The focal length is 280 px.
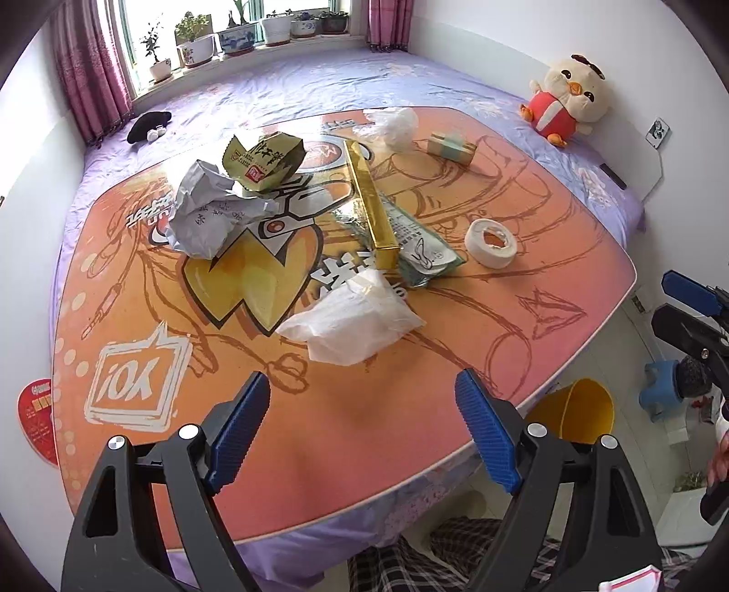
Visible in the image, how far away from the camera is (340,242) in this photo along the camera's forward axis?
0.186 metres

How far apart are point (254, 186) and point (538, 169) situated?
339 millimetres

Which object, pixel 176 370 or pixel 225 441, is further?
pixel 176 370

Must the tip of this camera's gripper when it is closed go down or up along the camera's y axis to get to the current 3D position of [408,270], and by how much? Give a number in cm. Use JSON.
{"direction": "up", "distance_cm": 5.2}

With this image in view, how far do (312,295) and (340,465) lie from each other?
0.313 ft

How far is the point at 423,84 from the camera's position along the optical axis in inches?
42.84

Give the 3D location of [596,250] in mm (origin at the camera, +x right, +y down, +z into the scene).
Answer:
(242, -51, 213)

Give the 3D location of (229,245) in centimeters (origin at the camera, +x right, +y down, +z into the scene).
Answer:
(-9.5, -3.8, 18.0)

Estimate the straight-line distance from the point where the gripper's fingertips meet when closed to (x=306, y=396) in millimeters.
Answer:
31

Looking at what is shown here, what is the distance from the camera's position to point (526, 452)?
64mm

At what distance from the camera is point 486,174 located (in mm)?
254

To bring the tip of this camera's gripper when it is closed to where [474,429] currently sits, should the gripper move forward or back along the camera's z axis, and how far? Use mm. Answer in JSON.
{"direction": "back", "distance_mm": 40}

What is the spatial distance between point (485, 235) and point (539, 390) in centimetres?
11.4

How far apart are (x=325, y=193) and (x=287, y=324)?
0.407ft

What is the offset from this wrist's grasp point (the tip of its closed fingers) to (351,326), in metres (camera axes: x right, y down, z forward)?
(-0.005, -0.022, 0.004)

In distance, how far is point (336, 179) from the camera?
225mm

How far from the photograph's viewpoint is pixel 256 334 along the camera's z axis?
0.146 meters

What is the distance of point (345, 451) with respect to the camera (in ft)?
0.389

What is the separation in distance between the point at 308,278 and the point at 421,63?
1901 mm

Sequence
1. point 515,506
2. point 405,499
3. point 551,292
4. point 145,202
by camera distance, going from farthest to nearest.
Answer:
point 405,499 → point 145,202 → point 551,292 → point 515,506

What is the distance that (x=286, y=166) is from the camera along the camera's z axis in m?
0.201

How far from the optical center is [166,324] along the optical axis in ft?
0.473

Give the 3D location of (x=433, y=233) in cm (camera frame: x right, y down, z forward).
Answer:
(4.9, -4.6, 18.7)

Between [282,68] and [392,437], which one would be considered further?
[282,68]

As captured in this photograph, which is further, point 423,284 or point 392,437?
point 423,284

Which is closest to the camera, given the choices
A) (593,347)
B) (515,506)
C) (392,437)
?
(515,506)

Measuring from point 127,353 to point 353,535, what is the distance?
330mm
